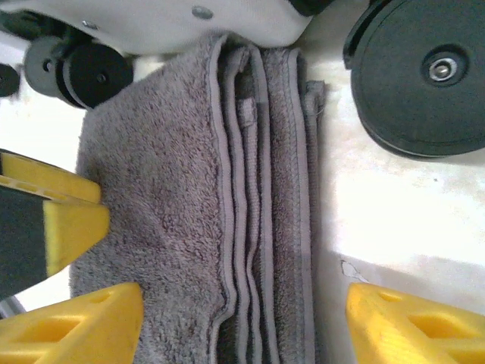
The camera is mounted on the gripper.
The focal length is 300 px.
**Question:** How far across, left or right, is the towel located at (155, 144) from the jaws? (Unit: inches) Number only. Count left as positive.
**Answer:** +2.1

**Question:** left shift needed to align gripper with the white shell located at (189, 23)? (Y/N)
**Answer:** Y.

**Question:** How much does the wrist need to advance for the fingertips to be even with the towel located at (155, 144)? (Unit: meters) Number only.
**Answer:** 0.107

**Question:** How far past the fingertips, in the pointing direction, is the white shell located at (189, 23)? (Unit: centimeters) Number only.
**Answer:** 10.7

